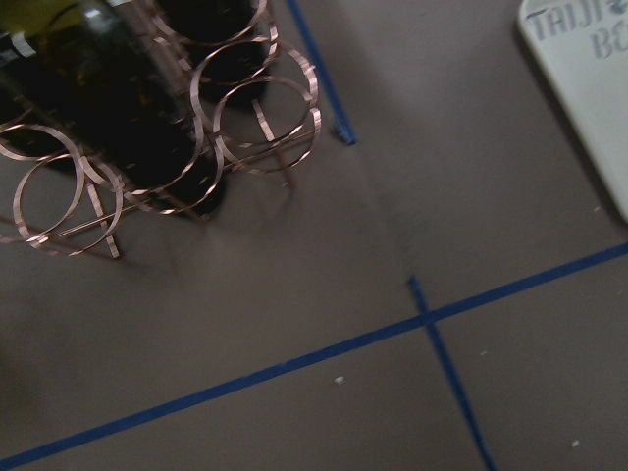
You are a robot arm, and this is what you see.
How far away does the spot at pixel (x=359, y=353) sit from the point where this was shot? Answer in inches.
15.6 inches.
How far away does the spot at pixel (x=296, y=44) sit from the point where this was shot? Answer in inches.
17.7 inches.
How far away does the spot at pixel (x=401, y=87) sit from the point where this was shot? Answer in inches.
17.4 inches.
How far away does the spot at pixel (x=543, y=171) sit from the point where this was shot? Answer in inches.
16.7 inches.
How far away does the spot at pixel (x=448, y=412) sit from the point where this was shot? Answer in inches.
15.2 inches.
How far away does the spot at pixel (x=396, y=238) sit from the point where this was shot? Answer in inches.
16.3 inches.
Tell me the distance from the viewpoint to the spot at pixel (x=521, y=97). Answer in inches.
17.3 inches.
